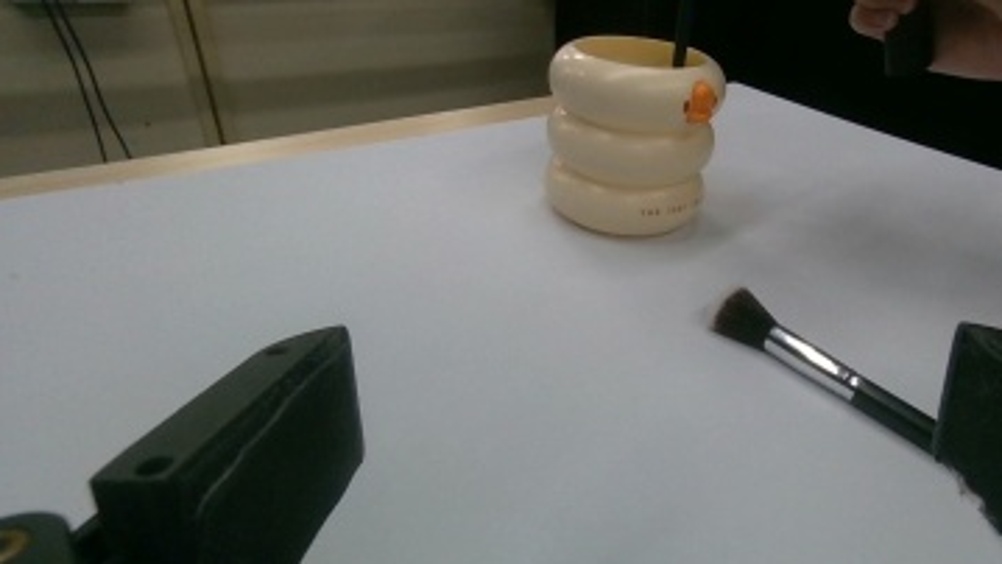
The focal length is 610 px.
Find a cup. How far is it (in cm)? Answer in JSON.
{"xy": [629, 129], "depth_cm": 32.5}
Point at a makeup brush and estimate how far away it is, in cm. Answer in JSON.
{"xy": [743, 322], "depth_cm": 28.3}
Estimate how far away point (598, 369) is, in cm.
26.3
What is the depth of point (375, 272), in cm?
30.7
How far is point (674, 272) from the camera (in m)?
0.34
